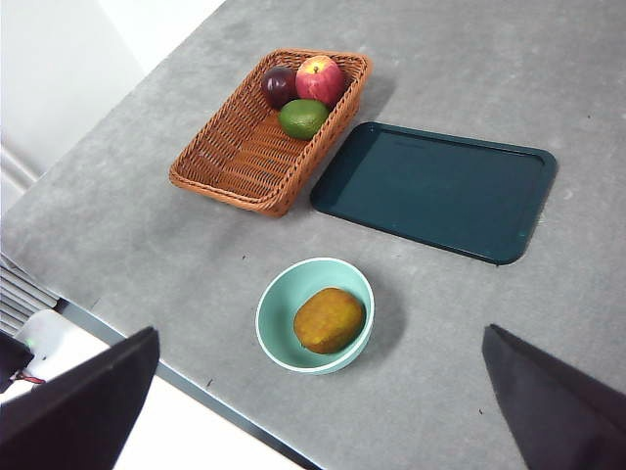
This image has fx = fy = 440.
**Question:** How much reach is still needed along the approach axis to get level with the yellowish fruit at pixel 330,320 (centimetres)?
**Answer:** Estimated 26.7 centimetres.

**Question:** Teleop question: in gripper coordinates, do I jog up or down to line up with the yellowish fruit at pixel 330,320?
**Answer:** The gripper should go down.

